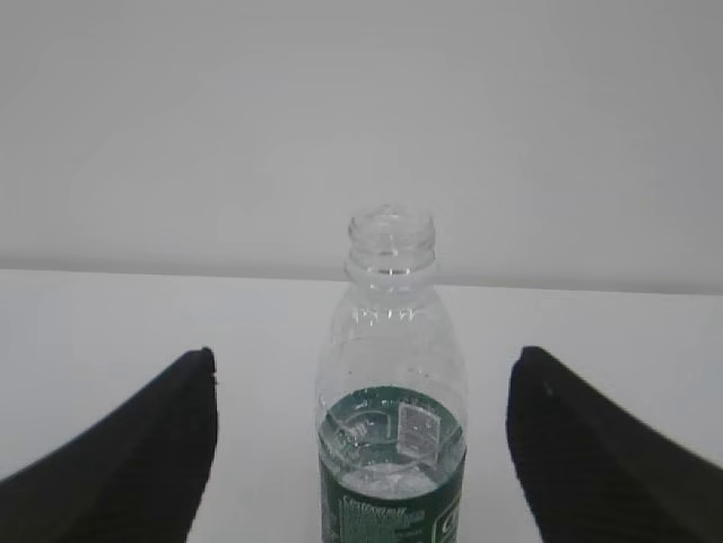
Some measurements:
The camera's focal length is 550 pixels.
| line length the surface at (366, 456) to the surface at (699, 448) | 232 mm |
| the surface at (682, 403) z-depth | 355 mm |
| the surface at (682, 403) / the surface at (162, 283) distance | 411 mm |
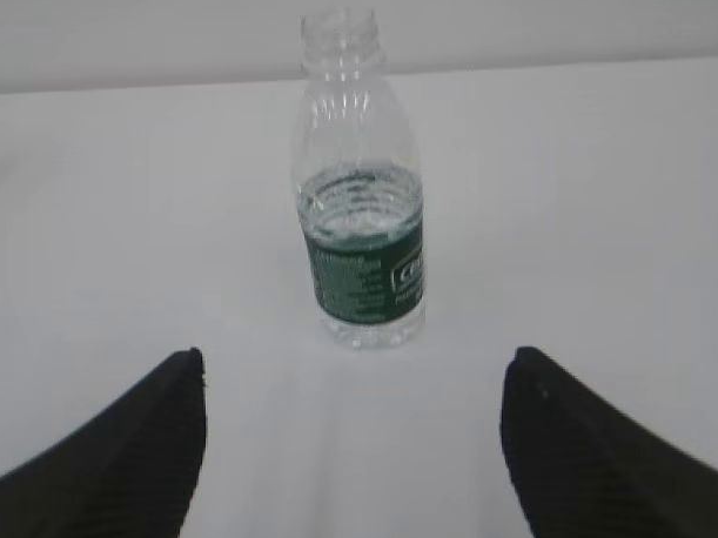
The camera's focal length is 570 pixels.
| line length the surface at (53, 259) to the surface at (543, 121) | 378 mm |
| the surface at (96, 313) z-depth | 352 mm |
| the surface at (628, 532) / the surface at (433, 449) distance | 202 mm |
